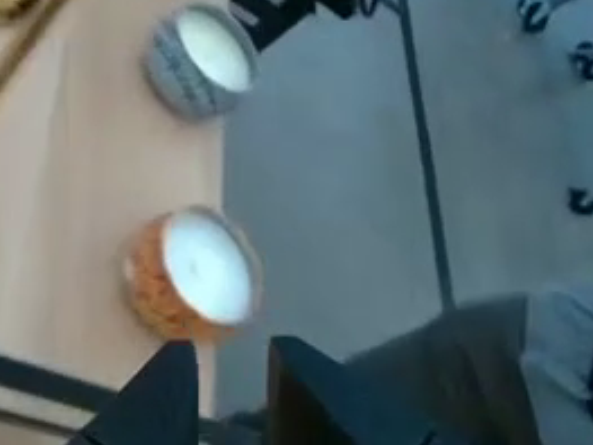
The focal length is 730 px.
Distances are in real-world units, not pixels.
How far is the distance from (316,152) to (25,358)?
203.0 cm

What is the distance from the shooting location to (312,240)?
6.875ft

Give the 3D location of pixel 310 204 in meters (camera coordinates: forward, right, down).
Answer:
(2.153, 0.027, -0.051)

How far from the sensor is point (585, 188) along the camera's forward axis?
3606 mm

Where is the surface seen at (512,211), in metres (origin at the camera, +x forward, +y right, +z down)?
(3.048, 0.818, -0.041)

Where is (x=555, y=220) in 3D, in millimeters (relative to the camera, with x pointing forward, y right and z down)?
(3305, 1056, -6)

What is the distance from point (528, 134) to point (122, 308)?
3.348 m

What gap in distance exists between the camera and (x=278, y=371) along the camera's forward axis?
10.0 centimetres

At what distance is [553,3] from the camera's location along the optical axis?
4.024m

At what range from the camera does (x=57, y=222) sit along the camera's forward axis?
320mm

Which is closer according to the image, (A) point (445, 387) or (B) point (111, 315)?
(B) point (111, 315)

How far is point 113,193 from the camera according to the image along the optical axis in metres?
0.353

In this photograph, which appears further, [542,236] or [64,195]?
[542,236]

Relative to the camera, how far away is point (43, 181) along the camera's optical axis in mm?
324

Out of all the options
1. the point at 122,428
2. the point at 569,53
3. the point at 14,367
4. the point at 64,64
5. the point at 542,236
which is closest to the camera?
the point at 122,428

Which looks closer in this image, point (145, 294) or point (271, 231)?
point (145, 294)

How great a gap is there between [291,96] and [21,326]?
2.079 m

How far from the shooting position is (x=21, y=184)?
12.34 inches

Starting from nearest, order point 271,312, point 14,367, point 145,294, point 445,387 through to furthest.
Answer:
1. point 14,367
2. point 145,294
3. point 445,387
4. point 271,312

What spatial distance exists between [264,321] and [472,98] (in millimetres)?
1778

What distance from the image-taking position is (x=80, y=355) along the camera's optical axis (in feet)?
0.990

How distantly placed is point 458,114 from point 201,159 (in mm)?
2763
